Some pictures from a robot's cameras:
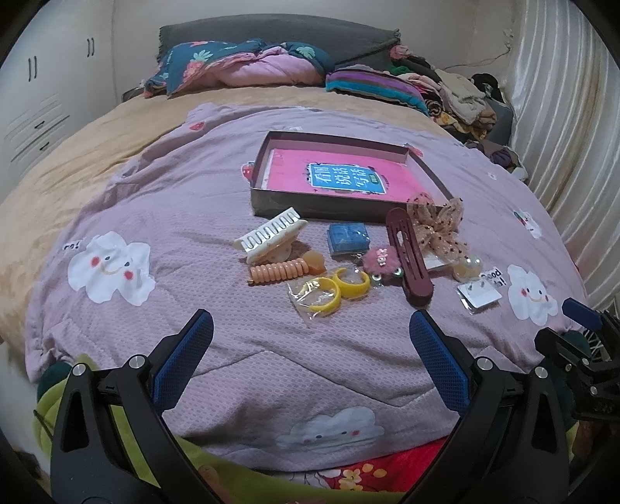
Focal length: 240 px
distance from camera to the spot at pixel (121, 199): 29.9 centimeters
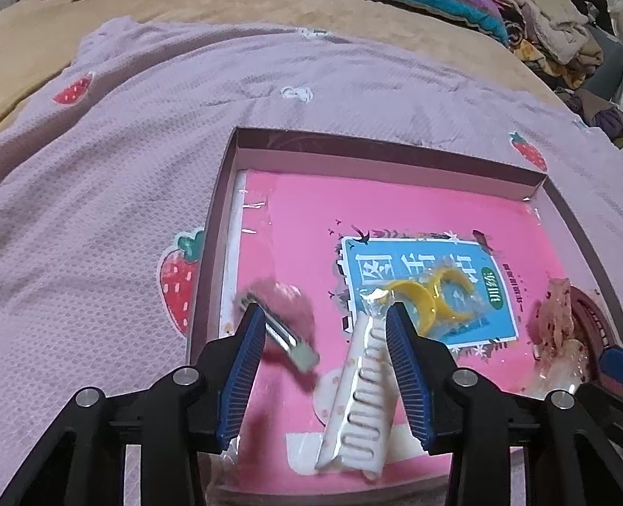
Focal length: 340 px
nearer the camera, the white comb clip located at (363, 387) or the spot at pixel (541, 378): the white comb clip located at (363, 387)
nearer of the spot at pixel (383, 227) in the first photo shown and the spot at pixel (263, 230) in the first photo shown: the spot at pixel (263, 230) in the first photo shown
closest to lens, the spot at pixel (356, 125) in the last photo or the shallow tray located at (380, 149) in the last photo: the shallow tray located at (380, 149) in the last photo
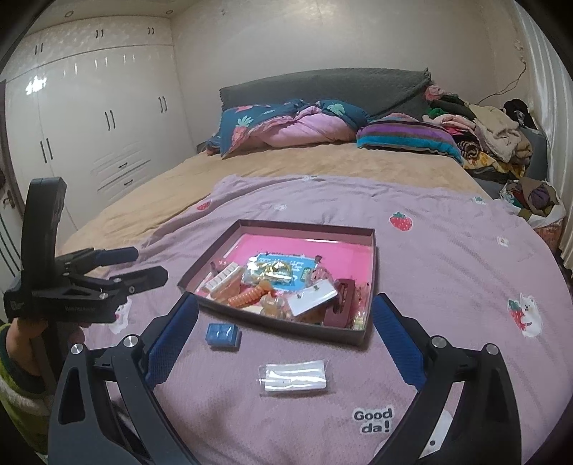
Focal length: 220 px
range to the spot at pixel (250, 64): 188.2 centimeters
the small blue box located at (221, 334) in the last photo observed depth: 26.9 centimeters
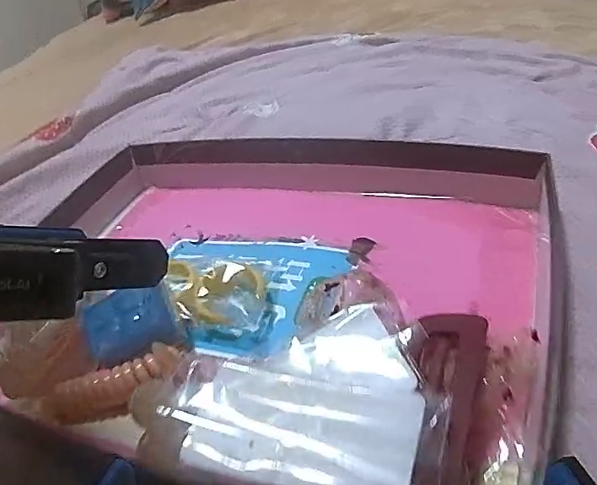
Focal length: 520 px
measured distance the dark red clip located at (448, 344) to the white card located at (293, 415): 6.9 centimeters
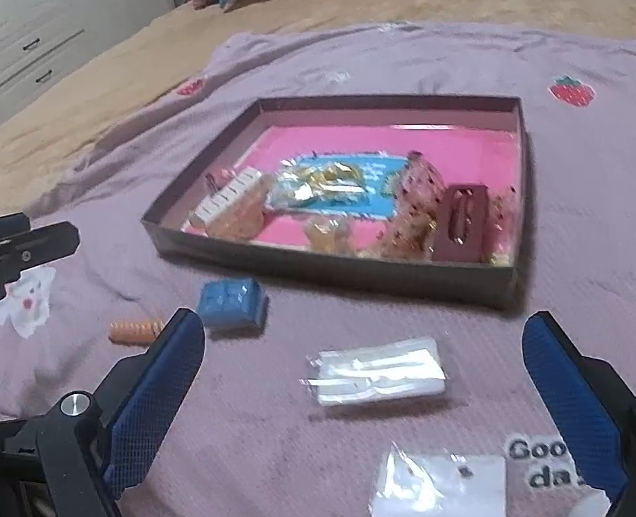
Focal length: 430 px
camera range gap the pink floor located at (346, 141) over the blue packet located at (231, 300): 14.8 centimeters
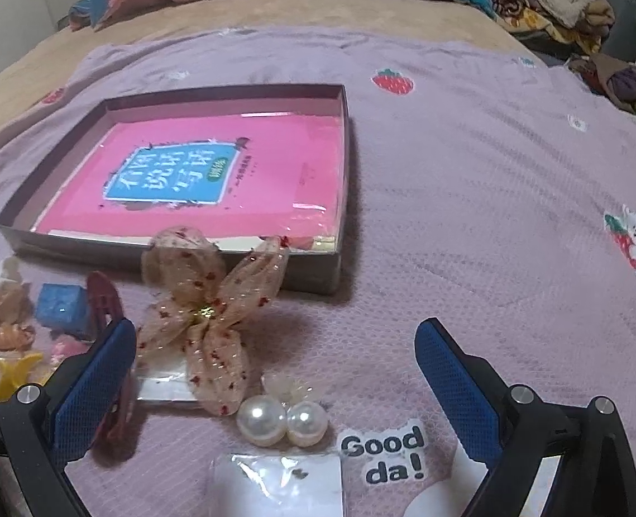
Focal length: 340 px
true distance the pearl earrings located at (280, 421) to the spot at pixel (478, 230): 19.7 centimeters
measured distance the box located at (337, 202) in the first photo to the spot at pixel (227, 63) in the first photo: 121.3 centimeters
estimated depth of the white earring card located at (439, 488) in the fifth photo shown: 18.4 centimeters
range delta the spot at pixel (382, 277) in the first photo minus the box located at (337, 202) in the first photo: -4.7 centimeters
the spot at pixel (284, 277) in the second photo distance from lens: 20.4 centimeters
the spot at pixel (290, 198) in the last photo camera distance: 26.9 centimeters
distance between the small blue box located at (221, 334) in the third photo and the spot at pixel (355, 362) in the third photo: 17.8 centimeters
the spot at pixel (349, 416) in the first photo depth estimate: 17.1 centimeters
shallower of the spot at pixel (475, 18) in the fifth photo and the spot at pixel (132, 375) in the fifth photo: the spot at pixel (132, 375) in the fifth photo
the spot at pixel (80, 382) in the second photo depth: 14.0 centimeters
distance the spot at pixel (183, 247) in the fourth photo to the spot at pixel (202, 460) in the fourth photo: 19.2 centimeters
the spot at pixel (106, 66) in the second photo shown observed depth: 28.9 centimeters
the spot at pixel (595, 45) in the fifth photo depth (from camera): 48.8 centimeters
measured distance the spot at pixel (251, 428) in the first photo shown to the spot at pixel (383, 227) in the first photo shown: 27.6 centimeters
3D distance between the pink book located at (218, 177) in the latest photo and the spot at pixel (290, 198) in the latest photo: 7.0 centimeters
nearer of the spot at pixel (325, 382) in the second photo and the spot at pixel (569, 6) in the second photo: the spot at pixel (325, 382) in the second photo
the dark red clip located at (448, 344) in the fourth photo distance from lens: 18.6 centimeters
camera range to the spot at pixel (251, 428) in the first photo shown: 15.7 centimeters
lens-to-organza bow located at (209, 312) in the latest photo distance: 17.9 centimeters
